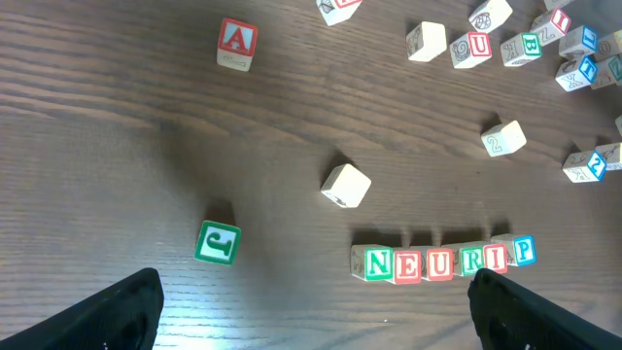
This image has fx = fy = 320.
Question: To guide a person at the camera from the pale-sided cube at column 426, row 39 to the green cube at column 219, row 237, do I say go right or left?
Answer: Left

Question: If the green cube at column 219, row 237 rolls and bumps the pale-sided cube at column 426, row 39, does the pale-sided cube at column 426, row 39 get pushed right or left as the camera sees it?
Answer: Right

